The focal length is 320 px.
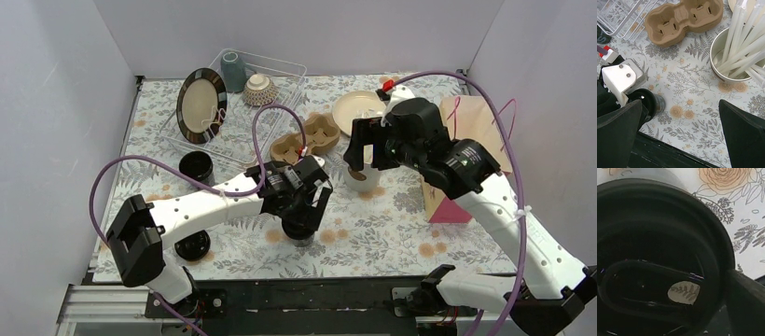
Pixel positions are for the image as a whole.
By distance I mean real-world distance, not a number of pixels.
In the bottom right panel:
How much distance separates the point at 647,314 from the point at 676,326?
0.016 m

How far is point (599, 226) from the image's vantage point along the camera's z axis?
0.417 feet

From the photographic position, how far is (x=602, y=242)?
5.09 inches

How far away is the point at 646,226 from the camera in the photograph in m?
0.129

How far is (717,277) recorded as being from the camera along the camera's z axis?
0.145 metres

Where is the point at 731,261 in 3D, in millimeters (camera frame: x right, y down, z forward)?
(24, 4, 156)

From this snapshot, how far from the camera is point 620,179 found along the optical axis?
0.139 m

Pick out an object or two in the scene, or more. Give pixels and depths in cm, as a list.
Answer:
- lidded cup (639, 264): 13.6 cm

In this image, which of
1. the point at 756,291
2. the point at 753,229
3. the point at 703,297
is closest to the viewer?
the point at 756,291

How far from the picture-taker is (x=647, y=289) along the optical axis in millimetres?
143

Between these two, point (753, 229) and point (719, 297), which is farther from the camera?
point (753, 229)

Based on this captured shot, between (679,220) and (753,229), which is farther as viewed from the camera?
(753,229)

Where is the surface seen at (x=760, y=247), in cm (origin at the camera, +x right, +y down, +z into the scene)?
(6.5, -0.4, 27.6)

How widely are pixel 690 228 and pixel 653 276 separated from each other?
26 mm

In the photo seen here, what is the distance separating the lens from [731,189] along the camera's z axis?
24.5 centimetres

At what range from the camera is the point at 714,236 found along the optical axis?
0.148 metres

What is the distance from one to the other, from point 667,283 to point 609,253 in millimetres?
29

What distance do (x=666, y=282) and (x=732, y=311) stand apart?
1.25 inches
